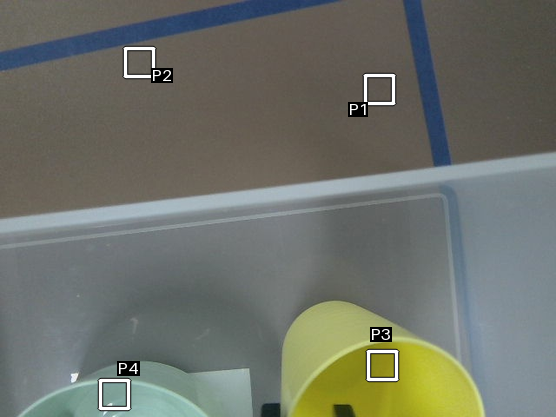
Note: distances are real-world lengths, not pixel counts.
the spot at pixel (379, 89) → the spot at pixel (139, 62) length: 0.132 meters
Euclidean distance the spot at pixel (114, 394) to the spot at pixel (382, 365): 0.151 meters
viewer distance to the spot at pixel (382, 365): 0.215 meters
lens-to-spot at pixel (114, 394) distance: 0.230 meters
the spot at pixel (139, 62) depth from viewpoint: 0.219 meters
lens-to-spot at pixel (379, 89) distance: 0.225 meters
